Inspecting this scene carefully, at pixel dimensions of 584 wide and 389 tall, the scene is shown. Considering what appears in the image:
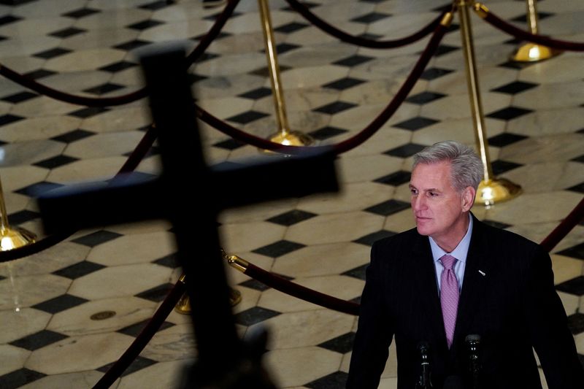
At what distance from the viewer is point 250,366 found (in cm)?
332

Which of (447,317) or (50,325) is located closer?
(447,317)

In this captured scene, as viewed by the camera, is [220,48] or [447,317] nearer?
[447,317]

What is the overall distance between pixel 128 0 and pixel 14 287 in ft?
40.2

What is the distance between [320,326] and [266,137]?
5609 mm

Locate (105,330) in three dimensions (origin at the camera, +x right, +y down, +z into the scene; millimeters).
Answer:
(-978, 716, 12039)

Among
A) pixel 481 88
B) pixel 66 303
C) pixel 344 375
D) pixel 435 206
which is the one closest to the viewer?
pixel 435 206

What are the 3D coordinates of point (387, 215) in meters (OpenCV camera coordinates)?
(0.59, 0.13, 14.05)

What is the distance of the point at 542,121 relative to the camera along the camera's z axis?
1616cm

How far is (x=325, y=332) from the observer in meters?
11.4

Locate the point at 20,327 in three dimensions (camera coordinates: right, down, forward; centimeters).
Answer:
(-146, 71, 1233)

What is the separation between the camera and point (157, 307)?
12.4 m

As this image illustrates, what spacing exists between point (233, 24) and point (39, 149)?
5.33m

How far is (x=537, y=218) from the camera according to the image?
13312 millimetres

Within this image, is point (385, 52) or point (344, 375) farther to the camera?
point (385, 52)

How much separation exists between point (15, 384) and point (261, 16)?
604cm

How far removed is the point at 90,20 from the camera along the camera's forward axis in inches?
952

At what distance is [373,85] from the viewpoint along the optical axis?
18.7 meters

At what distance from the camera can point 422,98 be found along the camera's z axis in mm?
17734

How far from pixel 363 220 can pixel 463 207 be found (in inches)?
293

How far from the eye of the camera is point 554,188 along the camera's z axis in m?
14.1

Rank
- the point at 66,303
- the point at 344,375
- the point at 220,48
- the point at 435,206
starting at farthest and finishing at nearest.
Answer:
the point at 220,48 > the point at 66,303 > the point at 344,375 > the point at 435,206

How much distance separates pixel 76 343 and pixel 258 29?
35.3ft
